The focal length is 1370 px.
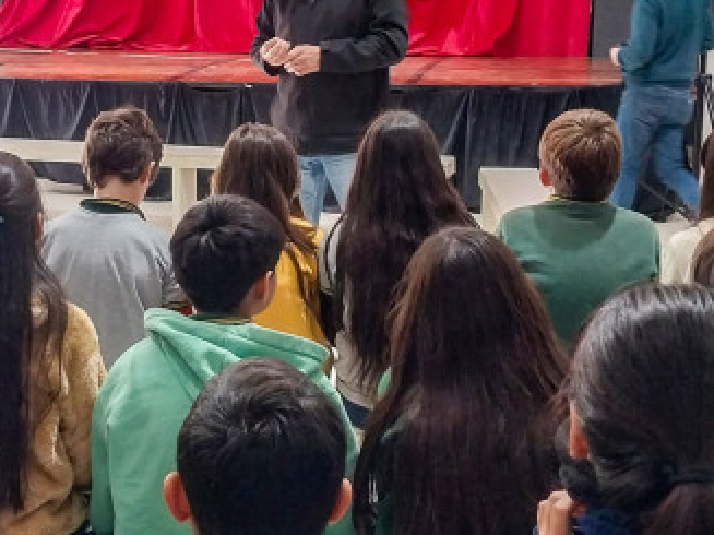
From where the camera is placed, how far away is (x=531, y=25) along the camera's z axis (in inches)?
316

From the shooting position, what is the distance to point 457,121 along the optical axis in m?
6.31

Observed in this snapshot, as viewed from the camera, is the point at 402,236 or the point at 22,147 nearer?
the point at 402,236

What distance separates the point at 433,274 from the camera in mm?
1732

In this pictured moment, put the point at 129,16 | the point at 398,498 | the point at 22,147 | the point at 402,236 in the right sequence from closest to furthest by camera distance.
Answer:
1. the point at 398,498
2. the point at 402,236
3. the point at 22,147
4. the point at 129,16

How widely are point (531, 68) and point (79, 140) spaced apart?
2.29m

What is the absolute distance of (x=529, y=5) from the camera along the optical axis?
26.3ft

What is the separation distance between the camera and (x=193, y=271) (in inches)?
74.5

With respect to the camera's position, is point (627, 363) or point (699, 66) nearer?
point (627, 363)

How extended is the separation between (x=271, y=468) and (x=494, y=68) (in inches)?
239

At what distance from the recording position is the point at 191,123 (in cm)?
646

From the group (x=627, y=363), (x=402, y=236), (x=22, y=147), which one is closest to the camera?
(x=627, y=363)

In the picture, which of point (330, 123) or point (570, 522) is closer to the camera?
point (570, 522)

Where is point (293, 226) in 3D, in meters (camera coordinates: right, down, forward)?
(-0.13, -0.08, 2.73)

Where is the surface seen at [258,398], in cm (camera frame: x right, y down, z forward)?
(-8, 11, 118)

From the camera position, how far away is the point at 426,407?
5.44 feet

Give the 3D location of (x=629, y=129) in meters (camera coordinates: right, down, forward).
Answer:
(1.09, -0.55, 5.63)

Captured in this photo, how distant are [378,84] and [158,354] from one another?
8.23 ft

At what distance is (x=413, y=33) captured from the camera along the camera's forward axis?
816 centimetres

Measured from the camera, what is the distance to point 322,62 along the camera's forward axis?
13.2 ft

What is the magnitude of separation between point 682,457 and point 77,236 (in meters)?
1.66

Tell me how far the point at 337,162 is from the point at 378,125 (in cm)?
156

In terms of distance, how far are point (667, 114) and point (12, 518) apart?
163 inches
